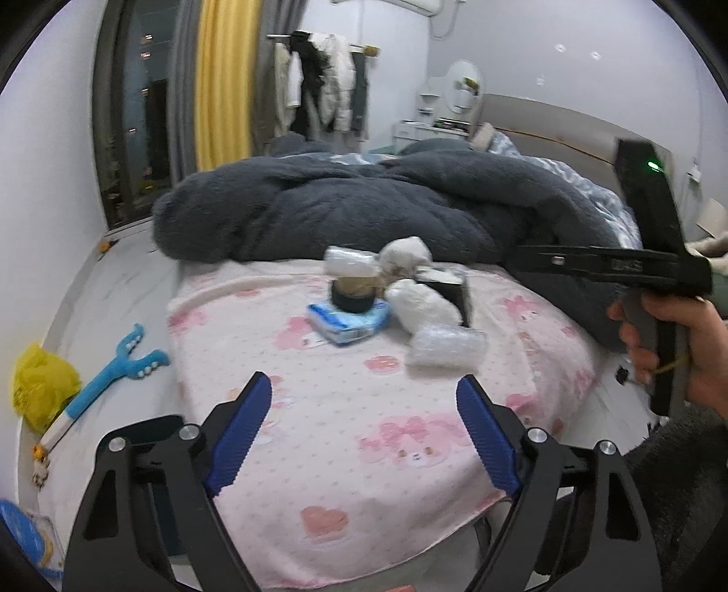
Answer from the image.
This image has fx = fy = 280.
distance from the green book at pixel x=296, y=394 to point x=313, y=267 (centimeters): No green book in view
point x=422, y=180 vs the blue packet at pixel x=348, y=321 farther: point x=422, y=180
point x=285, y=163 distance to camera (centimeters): 40.0
